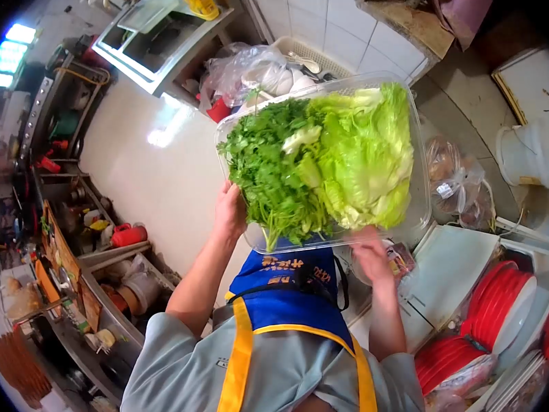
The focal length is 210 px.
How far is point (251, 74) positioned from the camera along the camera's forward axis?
700 millimetres

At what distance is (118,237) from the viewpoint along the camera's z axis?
3.968 feet

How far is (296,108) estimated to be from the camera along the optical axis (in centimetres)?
32.4

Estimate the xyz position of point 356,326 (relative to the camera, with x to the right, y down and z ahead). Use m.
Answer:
(0.425, 0.622, 0.904)

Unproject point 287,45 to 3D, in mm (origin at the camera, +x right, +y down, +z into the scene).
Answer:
(54, -658, 679)

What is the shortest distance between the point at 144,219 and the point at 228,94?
1.441m

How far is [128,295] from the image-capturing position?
104.5 cm

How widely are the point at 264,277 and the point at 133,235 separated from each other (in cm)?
130.8

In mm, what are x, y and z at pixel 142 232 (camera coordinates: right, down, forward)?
(-1038, 200, 1410)

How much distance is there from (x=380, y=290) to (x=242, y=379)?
1.113ft

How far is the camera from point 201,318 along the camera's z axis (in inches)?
13.96

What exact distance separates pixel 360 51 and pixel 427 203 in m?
0.543

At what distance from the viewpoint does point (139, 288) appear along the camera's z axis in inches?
43.56

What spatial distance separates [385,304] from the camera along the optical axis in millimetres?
366

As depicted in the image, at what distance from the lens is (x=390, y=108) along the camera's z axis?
0.252 m

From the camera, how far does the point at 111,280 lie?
3.619 feet
